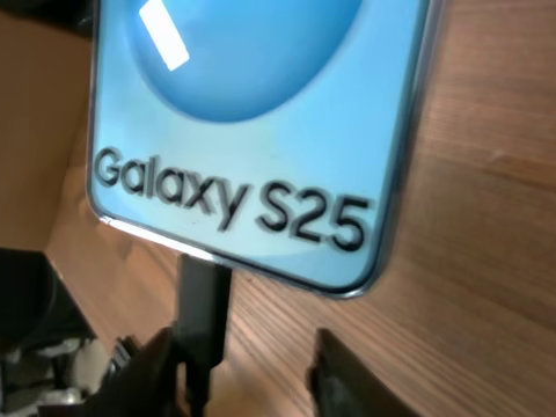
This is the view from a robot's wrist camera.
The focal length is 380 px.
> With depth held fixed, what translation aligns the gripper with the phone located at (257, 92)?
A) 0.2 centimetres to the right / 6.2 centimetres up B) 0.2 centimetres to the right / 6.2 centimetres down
A)
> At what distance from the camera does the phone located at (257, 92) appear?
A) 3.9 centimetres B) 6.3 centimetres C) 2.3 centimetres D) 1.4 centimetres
B)
